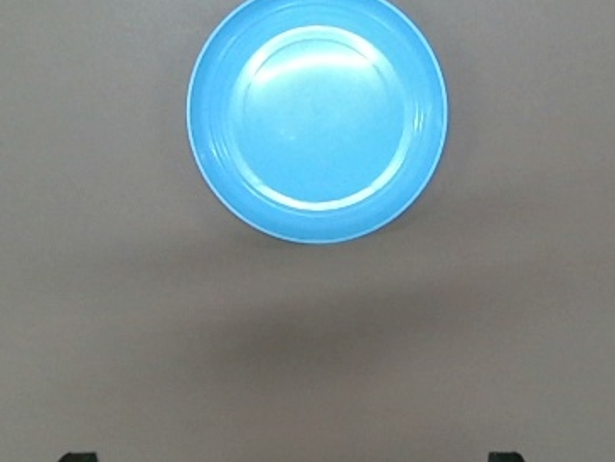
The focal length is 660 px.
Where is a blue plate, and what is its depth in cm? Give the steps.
Pixel: (318, 104)
Opposite edges: (187, 112), (445, 112)
Size in pixels = 445 − 187 = 258 px
True size ≈ 19.6 cm
Depth = focal length × true size ÷ size in pixels = 660 × 19.6 ÷ 258 = 50.1 cm
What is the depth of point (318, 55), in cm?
50.7
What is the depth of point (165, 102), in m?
0.52
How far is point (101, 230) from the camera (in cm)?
53.1
